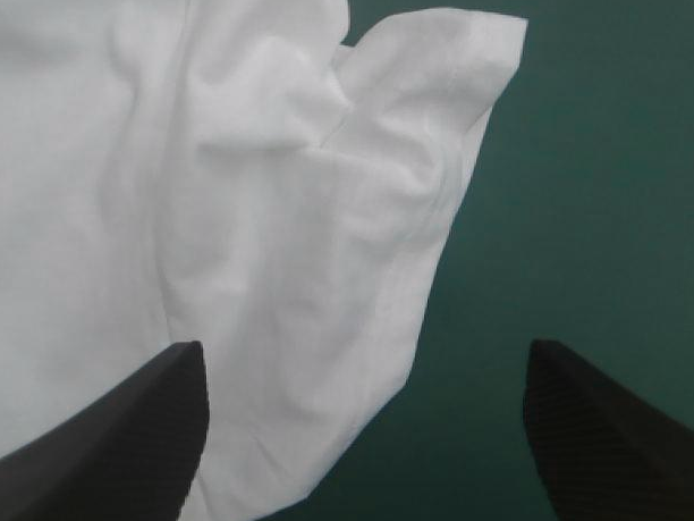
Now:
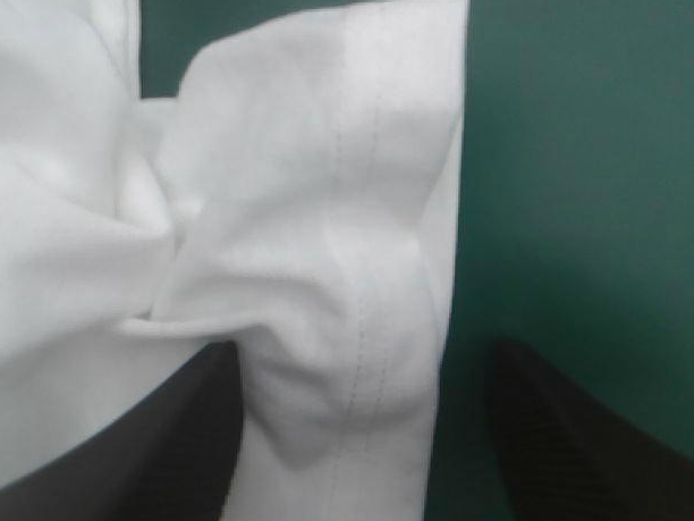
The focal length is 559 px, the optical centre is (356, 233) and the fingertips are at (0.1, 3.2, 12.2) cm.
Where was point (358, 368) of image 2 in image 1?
[433, 199]
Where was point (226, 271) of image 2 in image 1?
[377, 127]
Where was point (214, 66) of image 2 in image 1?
[392, 26]
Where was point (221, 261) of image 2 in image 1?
[376, 121]
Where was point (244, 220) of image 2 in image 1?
[394, 102]
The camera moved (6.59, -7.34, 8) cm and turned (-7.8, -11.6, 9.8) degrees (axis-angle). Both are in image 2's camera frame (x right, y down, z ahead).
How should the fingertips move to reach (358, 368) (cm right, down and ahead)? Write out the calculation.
Match in image 1: (433, 199)
Lens distortion: small
With the camera's turn undone = (433, 199) rotated by (7.8, 11.6, -9.8) degrees = (541, 94)
Parallax in y = 94 - 368 = -274 px
Pixels from centre = 94 - 233 = -139 px
Depth = (focal length * move down - pixels from centre * move ahead) / parallax = (559 * (-7.34) - (-139) * 8) / (-274) = (-4103.06 - (-1112)) / (-274) = -2991.06 / (-274) = 10.9 cm
Right of the camera = (x - centre x) * depth / focal length = (358 - 356) * 10.9 / 559 = 0.0 cm
Down from the camera = (y - centre y) * depth / focal length = (368 - 233) * 10.9 / 559 = 2.6 cm
From the fingertips = (right, down, depth) - fingertips = (0.0, 2.6, 10.9) - (0.1, 3.2, 12.2) = (-0.1, -0.6, -1.3) cm
Between the fingers? maybe
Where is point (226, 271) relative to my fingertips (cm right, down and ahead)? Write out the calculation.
Match in image 1: (377, 127)
Lens distortion: small
With the camera's turn undone = (377, 127) rotated by (7.8, 11.6, -9.8) degrees = (469, 30)
Parallax in x = 469 - 226 = 243 px
Pixels from centre = 469 - 356 = 113 px
Depth = (focal length * move right - pixels from centre * move ahead) / parallax = (559 * 6.59 - 113 * 8) / 243 = (3683.81 - 904) / 243 = 2779.81 / 243 = 11.4 cm
Right of the camera = (x - centre x) * depth / focal length = (226 - 356) * 11.4 / 559 = -2.7 cm
Down from the camera = (y - centre y) * depth / focal length = (271 - 233) * 11.4 / 559 = 0.8 cm
From the fingertips = (right, down, depth) - fingertips = (-2.7, 0.8, 11.4) - (0.1, 3.2, 12.2) = (-2.8, -2.4, -0.8) cm
Between the fingers? no
